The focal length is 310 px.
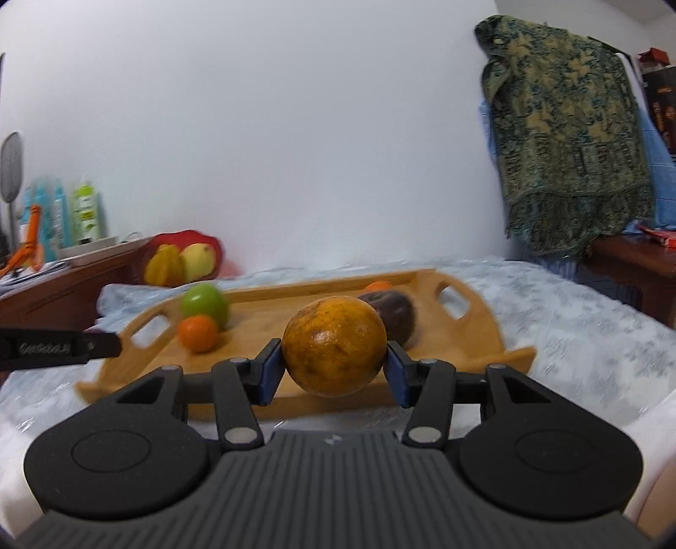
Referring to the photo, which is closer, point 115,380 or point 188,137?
point 115,380

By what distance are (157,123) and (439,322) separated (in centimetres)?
84.0

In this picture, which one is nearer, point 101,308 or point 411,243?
point 101,308

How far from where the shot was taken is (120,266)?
1.847 ft

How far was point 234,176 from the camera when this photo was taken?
0.727 meters

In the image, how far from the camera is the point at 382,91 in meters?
0.672

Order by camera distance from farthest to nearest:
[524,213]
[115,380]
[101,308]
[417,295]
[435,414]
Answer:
[524,213] > [101,308] > [417,295] > [115,380] > [435,414]

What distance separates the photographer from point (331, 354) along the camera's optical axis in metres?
0.116

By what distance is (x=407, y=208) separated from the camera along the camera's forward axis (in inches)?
28.94

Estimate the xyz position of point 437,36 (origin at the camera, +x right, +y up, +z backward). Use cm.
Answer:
(26.9, 61.3, -62.7)

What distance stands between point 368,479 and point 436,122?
0.792 meters

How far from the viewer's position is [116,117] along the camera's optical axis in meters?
0.682

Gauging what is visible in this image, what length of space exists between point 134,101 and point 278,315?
31.50 inches

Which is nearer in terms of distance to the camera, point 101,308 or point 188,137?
point 101,308

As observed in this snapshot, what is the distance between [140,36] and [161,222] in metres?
0.618

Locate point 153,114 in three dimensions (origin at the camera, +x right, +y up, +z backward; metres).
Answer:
(-0.502, 0.429, -0.686)

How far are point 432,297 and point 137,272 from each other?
0.572 metres

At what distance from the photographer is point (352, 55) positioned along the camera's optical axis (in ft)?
2.136

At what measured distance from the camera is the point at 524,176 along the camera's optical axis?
598 mm

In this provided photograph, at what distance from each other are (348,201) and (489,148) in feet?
1.290

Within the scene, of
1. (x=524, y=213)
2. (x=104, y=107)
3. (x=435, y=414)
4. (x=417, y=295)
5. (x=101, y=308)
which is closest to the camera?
(x=435, y=414)

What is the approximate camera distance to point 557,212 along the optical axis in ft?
1.899

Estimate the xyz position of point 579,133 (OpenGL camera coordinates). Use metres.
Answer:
(0.626, 0.348, -0.568)
